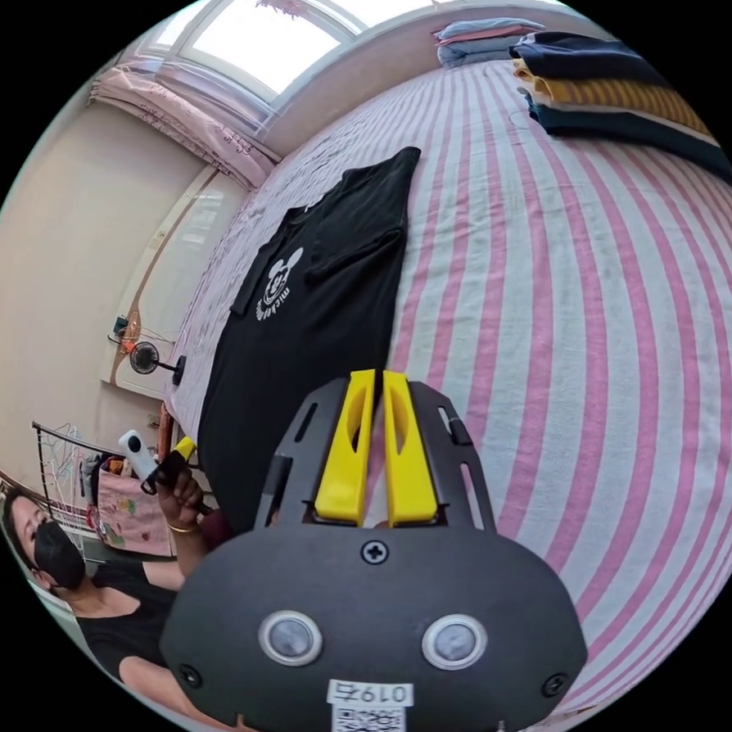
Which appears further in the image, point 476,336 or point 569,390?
point 476,336

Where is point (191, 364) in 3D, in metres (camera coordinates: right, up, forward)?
(-0.673, 0.009, 0.733)

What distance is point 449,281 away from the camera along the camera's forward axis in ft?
0.48

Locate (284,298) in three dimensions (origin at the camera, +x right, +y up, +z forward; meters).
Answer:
(-0.115, 0.095, 0.303)

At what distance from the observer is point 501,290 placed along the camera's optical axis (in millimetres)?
121

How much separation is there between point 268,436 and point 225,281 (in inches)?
28.99

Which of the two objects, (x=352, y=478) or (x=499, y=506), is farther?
(x=499, y=506)

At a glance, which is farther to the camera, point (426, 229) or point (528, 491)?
point (426, 229)

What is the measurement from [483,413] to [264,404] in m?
0.24

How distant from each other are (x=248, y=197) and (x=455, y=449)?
192.3 centimetres

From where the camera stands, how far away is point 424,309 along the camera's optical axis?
0.15 meters

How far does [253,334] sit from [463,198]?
13.28 inches

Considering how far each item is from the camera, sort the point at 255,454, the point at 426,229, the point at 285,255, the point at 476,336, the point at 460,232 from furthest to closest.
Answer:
the point at 285,255 > the point at 255,454 > the point at 426,229 > the point at 460,232 > the point at 476,336

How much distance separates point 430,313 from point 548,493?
0.13 metres

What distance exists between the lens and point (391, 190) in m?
0.21

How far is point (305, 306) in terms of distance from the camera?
257mm

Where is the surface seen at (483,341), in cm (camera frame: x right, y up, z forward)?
(6.8, 1.5, 12.1)

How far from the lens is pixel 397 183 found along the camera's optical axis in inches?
8.25

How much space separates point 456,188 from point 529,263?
0.12m

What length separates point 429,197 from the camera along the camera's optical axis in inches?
7.34

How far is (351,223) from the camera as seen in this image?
25.2cm

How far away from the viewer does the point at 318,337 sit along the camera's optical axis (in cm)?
22.3

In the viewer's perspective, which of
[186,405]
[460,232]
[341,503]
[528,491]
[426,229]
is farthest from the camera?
[186,405]
